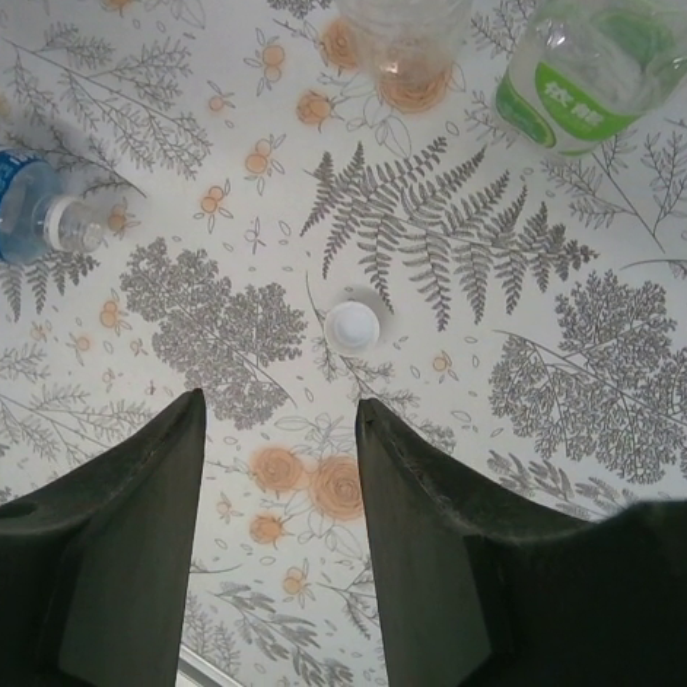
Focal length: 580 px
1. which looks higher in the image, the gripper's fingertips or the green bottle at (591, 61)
the green bottle at (591, 61)
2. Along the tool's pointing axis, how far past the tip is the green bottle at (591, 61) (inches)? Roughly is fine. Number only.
5
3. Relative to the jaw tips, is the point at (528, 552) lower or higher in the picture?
lower
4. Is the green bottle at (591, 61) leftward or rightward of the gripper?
right
